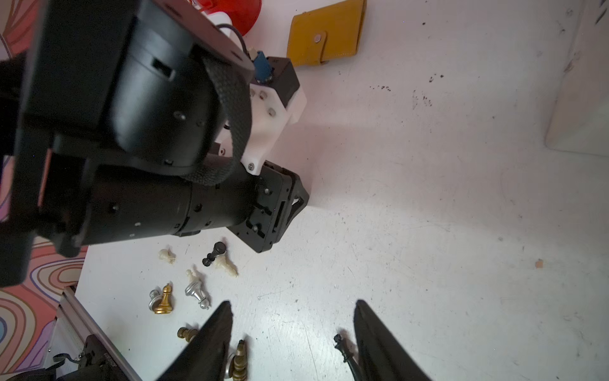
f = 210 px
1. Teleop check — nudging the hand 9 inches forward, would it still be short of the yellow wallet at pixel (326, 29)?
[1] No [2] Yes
2
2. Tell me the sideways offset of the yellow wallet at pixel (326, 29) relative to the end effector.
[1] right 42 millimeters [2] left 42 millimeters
1
